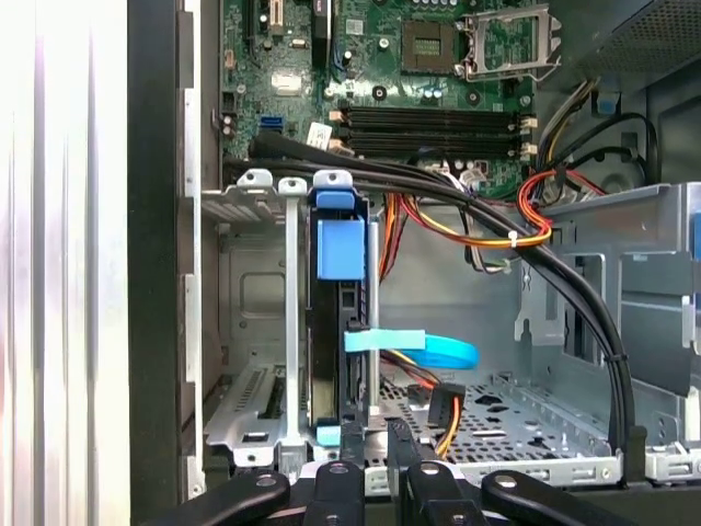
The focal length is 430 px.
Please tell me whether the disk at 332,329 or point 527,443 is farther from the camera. Point 527,443.
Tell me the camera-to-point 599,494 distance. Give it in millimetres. 191 millimeters.
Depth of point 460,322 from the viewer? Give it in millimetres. 364 millimeters.
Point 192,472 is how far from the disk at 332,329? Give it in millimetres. 84 millimeters.
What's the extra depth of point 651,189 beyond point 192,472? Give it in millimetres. 40 millimeters.
